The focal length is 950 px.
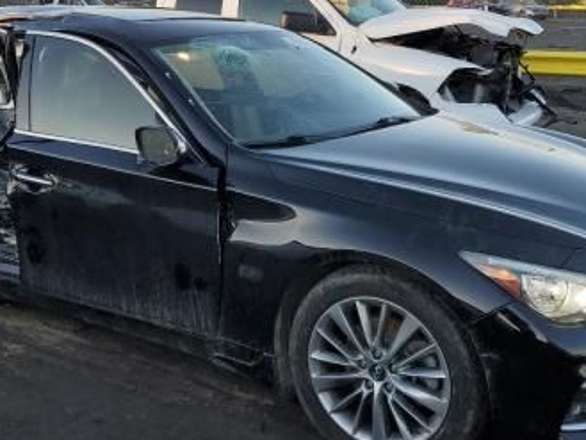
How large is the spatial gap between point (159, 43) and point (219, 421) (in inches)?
68.9

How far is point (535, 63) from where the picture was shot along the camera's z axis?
12.2 m

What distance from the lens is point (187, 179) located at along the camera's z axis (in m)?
3.86

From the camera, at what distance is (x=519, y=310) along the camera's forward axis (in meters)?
3.13

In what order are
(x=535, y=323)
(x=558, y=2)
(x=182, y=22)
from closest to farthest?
(x=535, y=323) < (x=182, y=22) < (x=558, y=2)

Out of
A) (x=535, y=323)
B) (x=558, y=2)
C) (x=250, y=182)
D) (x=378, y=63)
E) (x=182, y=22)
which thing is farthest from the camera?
(x=558, y=2)

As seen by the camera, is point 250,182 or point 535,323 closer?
point 535,323

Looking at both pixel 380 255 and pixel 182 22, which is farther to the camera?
pixel 182 22

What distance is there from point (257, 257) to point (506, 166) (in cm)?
109

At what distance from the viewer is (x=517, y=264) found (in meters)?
3.18

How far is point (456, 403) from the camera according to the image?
3.25 meters

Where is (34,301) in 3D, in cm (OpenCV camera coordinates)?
(-125, 40, 457)

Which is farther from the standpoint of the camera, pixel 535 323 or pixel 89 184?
pixel 89 184

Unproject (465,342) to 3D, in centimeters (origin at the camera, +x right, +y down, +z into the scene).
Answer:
(58, 41, 321)

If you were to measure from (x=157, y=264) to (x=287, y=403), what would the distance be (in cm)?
80

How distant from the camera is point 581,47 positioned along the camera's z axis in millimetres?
15781

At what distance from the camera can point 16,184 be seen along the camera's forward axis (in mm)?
4529

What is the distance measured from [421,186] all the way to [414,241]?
294mm

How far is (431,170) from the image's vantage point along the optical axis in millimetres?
3729

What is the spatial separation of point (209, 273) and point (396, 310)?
850mm

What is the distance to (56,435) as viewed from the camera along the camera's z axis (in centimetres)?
376

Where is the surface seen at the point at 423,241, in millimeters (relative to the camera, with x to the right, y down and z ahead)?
(449, 74, 3296)

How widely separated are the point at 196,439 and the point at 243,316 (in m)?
0.51
